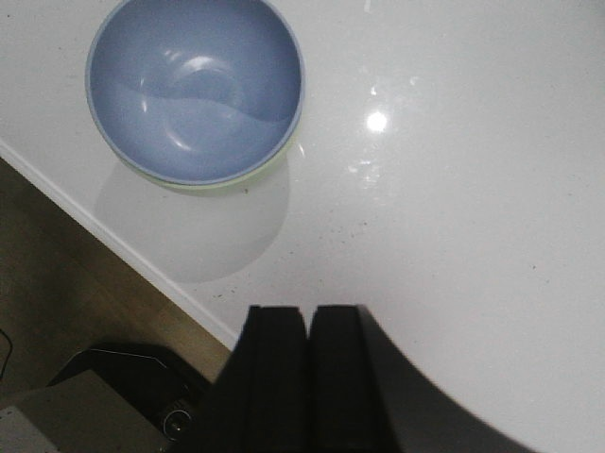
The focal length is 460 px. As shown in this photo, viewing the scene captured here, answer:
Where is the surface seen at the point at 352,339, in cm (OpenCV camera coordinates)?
(1.1, 2.6, 9.8)

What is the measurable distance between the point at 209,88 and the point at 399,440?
12.60 inches

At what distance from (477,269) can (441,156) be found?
90mm

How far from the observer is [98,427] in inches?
28.75

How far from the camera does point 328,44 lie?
1.295 ft

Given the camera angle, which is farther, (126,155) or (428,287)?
(428,287)

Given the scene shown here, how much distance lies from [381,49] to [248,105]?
130 millimetres

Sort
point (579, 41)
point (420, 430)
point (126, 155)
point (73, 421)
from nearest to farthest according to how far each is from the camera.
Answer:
point (420, 430), point (126, 155), point (579, 41), point (73, 421)

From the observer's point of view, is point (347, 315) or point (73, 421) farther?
point (73, 421)

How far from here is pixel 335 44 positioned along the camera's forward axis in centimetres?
39.5

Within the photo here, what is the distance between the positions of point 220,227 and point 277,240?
4.2cm

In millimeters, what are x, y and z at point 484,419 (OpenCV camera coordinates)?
(116, 128, 294)

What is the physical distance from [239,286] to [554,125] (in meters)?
0.272

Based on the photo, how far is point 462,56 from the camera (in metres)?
0.390

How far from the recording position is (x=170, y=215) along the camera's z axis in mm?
340

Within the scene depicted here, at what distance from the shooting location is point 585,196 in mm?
345

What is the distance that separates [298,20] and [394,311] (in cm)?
25.9

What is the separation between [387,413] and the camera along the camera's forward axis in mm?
74

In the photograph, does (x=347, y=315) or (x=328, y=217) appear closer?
(x=347, y=315)

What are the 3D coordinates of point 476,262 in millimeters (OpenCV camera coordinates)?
(124, 33, 328)

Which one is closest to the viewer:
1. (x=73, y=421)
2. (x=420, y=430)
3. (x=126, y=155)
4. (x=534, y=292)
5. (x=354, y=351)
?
(x=420, y=430)

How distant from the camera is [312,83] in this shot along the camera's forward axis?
1.250ft

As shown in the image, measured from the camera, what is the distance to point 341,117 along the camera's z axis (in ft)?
1.211
